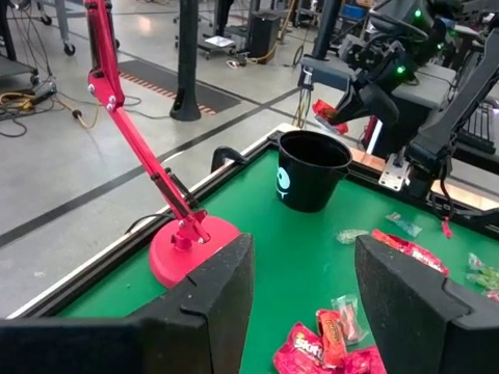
Query: From where this photo was taken, how far away is the red candy bag at (298, 356)?
Result: 411 mm
Query: Seen from my wrist camera, is the red candy bag at (298, 356) above or below my line, and how far?
Result: Down by 277 mm
